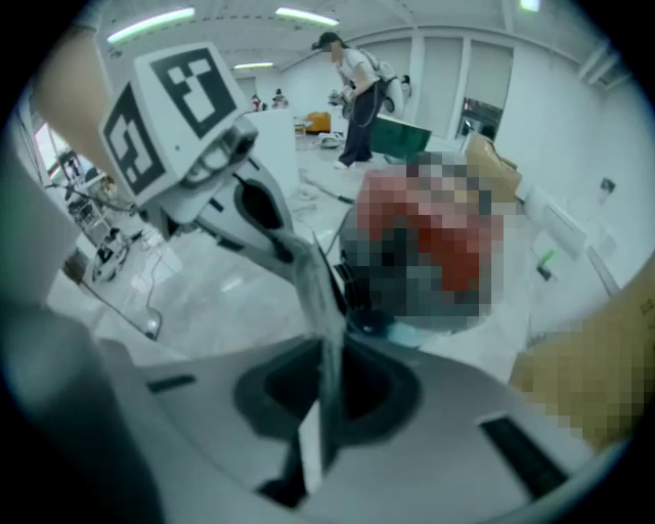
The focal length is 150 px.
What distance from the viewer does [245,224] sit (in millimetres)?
115

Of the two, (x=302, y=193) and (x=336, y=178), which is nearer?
(x=302, y=193)

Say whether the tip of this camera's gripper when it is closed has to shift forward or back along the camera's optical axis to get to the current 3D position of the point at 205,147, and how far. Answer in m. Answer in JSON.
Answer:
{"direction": "back", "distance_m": 0.046}

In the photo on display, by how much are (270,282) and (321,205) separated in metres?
0.622

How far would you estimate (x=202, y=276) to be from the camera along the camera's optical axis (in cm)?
57.9

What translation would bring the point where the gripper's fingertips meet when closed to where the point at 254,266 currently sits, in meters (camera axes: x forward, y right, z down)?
(0.520, -0.331, -0.014)

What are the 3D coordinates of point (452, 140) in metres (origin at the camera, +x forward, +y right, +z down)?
(2.107, 2.385, -2.309)

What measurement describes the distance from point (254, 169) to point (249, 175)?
1.1 centimetres

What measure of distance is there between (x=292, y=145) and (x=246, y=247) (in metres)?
1.068

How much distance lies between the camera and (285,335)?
451 mm

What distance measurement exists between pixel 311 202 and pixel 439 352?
1.043 m

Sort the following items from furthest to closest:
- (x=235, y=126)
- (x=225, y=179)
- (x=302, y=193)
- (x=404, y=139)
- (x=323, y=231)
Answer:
(x=404, y=139) → (x=302, y=193) → (x=323, y=231) → (x=225, y=179) → (x=235, y=126)

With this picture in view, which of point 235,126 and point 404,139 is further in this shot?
point 404,139

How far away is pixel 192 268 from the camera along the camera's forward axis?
0.605 metres

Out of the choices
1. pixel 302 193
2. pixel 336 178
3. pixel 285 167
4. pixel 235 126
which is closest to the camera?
pixel 235 126

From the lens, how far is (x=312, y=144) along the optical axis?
2.487 metres

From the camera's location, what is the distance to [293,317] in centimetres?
49.0

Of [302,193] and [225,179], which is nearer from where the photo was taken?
[225,179]

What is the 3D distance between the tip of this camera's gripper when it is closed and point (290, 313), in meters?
0.439

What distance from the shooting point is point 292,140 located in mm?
848

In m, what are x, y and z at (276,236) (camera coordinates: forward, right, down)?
(0.148, -0.055, -0.021)

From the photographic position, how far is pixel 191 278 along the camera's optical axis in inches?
22.34

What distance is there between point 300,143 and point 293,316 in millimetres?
3238

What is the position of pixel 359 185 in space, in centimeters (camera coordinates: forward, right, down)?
(121.6, 23.4, -60.6)

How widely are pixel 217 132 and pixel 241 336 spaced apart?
0.557 meters

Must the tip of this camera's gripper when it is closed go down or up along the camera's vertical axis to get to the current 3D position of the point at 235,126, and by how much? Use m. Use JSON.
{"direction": "up", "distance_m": 0.145}

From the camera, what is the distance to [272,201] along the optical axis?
0.464 feet
